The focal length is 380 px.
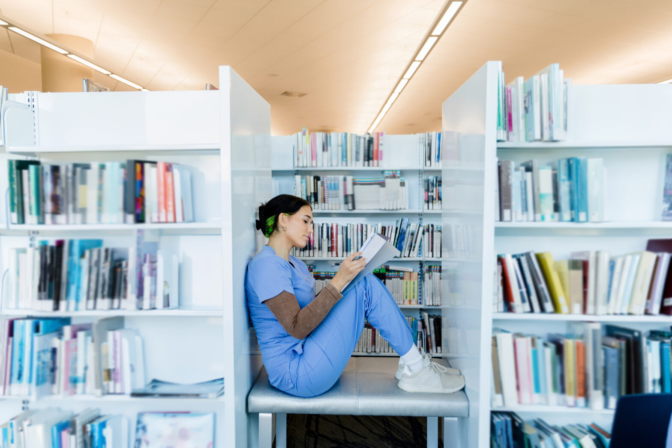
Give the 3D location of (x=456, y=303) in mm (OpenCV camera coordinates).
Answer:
(579, 382, 1832)

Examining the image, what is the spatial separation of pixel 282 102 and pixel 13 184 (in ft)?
18.7

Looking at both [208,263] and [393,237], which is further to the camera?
[393,237]

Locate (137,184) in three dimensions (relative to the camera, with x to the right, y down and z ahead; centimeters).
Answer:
(-81, -16, 154)

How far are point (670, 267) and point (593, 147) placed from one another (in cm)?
55

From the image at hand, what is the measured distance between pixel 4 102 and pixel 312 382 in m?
1.70

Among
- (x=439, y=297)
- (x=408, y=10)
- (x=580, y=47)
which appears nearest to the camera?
(x=439, y=297)

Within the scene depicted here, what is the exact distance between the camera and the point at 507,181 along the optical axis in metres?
1.51

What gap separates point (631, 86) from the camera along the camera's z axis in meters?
1.56

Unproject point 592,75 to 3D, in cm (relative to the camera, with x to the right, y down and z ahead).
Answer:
(380, -221, 564)

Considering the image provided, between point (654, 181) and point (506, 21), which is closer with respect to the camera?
point (654, 181)

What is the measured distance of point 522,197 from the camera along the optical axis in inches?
60.0

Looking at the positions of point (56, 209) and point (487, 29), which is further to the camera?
point (487, 29)

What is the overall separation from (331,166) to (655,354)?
242 cm

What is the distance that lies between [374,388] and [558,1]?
13.1 ft

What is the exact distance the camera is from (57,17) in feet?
13.3

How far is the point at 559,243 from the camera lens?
1.58 meters

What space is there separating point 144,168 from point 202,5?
292cm

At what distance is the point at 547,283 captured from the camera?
1.54 metres

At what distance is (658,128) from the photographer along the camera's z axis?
1565mm

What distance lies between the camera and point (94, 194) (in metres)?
1.56

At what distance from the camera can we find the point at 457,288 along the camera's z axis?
1.81m

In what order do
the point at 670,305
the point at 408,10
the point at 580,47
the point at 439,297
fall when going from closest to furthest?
1. the point at 670,305
2. the point at 439,297
3. the point at 408,10
4. the point at 580,47
